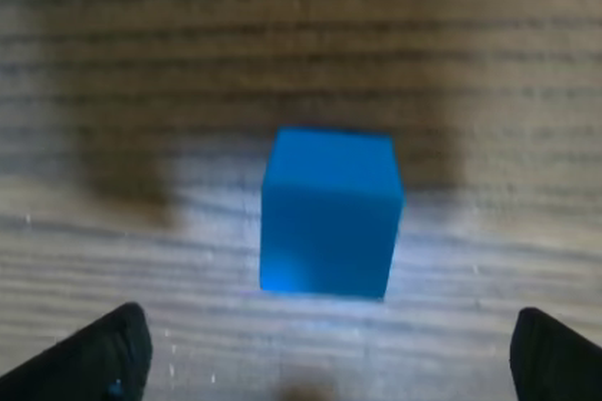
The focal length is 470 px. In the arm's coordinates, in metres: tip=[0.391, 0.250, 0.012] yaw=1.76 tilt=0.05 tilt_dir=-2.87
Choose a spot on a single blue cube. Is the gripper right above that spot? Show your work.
Single blue cube: at (332, 232)
Where the gripper would land: (333, 254)
Offset right in the picture ≈ -0.001 m
Offset up in the picture ≈ 0.023 m
Picture right, in the arm's axes = (cos(yaw), sin(yaw)) = (cos(1.76), sin(1.76)) = (-0.188, 0.982)
Picture up, in the arm's axes = (-sin(yaw), cos(yaw)) = (-0.982, -0.188)
Move = offset right × picture right + offset up × picture up = -0.001 × (-0.188, 0.982) + 0.023 × (-0.982, -0.188) = (-0.022, -0.005) m
Goal = tip + move = (0.391, 0.250) + (-0.022, -0.005) = (0.369, 0.245) m
Distance to move = √((-0.022)² + (-0.005)²) = 0.023 m
Lined up (within 0.02 m)? 0.023 ≥ 0.02, so no
